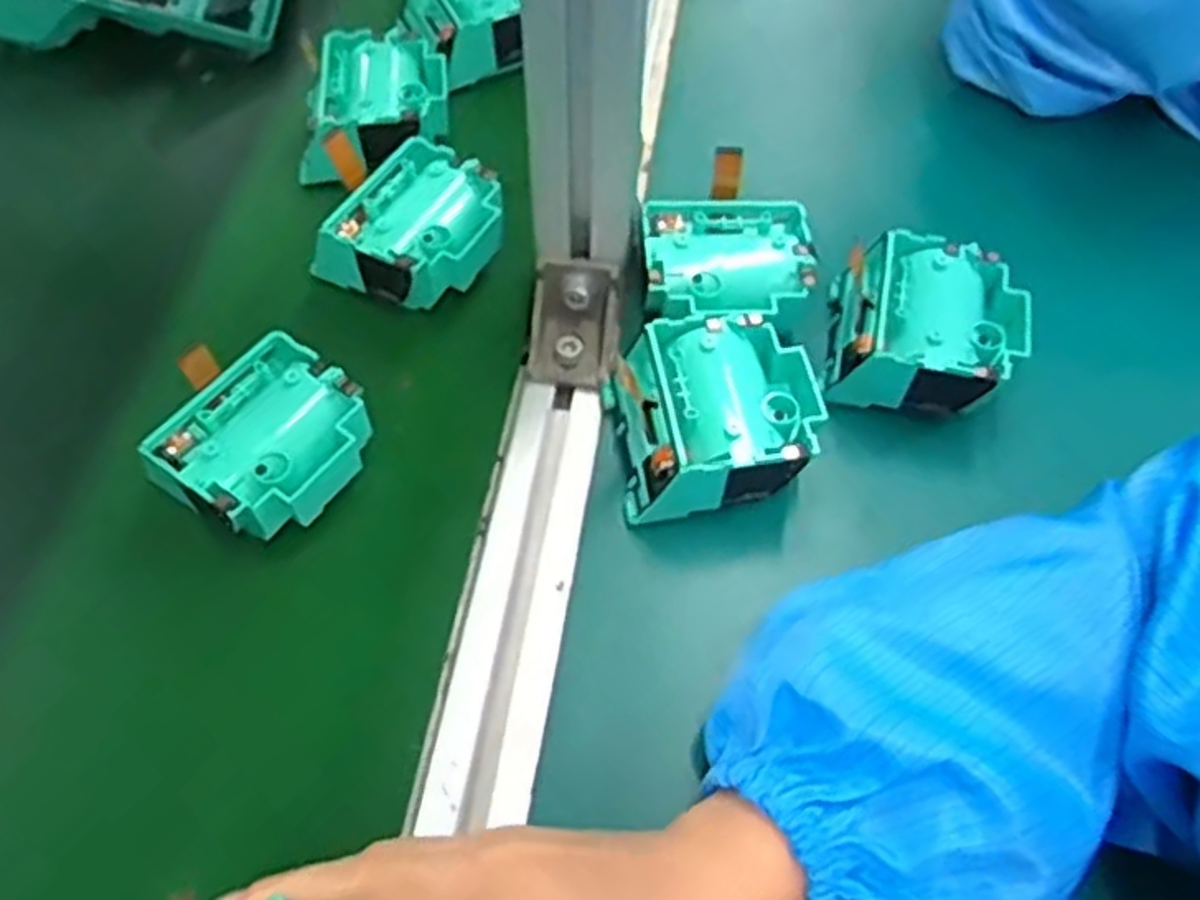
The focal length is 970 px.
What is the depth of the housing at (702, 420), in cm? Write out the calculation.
Opposite edges: (607, 408), (826, 408)
Actual size ≈ 9.1 cm
Apparent size = 826 − 607 = 219 px
Distance from the camera = focal length × actual size / apparent size = 970 × 9.1 / 219 = 40.3 cm
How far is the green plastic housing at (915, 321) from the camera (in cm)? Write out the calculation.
Opposite edges: (830, 321), (1032, 321)
Actual size ≈ 8.9 cm
Apparent size = 1032 − 830 = 202 px
Distance from the camera = focal length × actual size / apparent size = 970 × 8.9 / 202 = 42.7 cm
